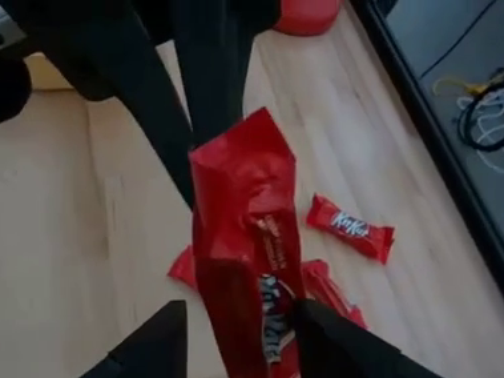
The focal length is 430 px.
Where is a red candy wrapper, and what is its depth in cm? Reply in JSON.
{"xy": [366, 237], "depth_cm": 40.2}
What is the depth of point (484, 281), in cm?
43.7
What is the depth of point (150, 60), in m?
0.10
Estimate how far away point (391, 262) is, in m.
0.42
